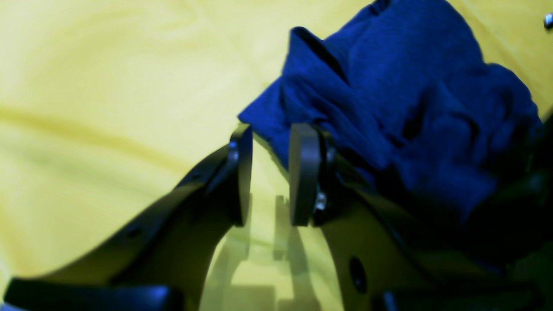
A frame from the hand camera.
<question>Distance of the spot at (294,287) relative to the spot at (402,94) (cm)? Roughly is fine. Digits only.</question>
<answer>18</answer>
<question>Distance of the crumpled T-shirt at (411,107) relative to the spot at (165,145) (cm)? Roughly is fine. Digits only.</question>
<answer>22</answer>
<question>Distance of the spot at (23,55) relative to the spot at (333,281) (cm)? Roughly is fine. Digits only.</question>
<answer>34</answer>
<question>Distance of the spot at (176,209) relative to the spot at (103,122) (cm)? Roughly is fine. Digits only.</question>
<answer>20</answer>
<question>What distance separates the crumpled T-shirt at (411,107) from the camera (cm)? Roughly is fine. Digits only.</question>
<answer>20</answer>
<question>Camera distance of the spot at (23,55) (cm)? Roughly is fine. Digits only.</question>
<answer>21</answer>
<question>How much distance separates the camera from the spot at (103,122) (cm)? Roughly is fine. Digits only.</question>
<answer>21</answer>
